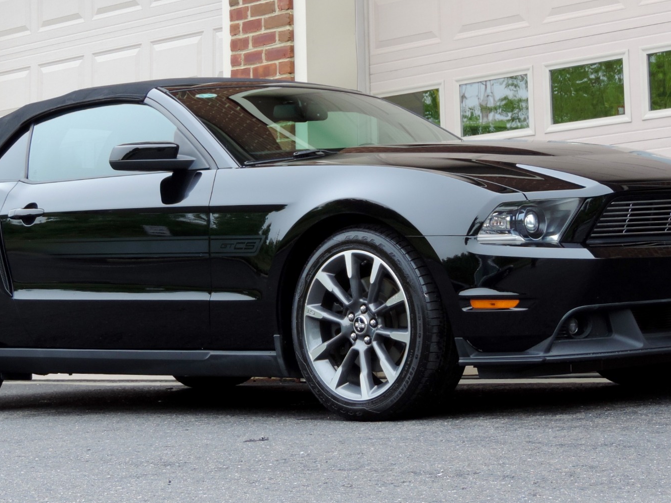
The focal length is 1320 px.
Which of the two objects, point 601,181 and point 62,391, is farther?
point 62,391

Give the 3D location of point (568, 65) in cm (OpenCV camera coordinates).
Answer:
(138, -111, 782)

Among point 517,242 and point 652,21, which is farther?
point 652,21

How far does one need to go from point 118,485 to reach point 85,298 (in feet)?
6.43

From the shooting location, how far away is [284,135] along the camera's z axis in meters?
5.46

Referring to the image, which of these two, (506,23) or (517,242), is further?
(506,23)

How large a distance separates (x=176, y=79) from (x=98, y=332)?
1176 millimetres

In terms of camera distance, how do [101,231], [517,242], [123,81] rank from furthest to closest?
[123,81] > [101,231] > [517,242]

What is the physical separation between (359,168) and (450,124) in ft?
12.2

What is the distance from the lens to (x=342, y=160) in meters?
5.00

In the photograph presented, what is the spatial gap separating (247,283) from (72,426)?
1.00 m

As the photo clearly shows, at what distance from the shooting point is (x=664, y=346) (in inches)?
180

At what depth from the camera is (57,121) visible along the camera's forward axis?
20.1 feet

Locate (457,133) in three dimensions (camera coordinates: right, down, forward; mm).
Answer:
(780, -758, 8439)

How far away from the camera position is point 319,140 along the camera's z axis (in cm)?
558

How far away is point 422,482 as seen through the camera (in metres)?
3.53

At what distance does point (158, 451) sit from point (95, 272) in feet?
4.54

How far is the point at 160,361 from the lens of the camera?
5.38 metres

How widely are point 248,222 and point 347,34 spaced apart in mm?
3951

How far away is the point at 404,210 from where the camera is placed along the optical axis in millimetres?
4605

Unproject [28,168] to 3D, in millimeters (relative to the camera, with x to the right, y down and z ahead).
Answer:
(-1441, -390, 6151)

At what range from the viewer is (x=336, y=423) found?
4.85m

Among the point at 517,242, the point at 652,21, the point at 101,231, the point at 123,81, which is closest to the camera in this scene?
the point at 517,242
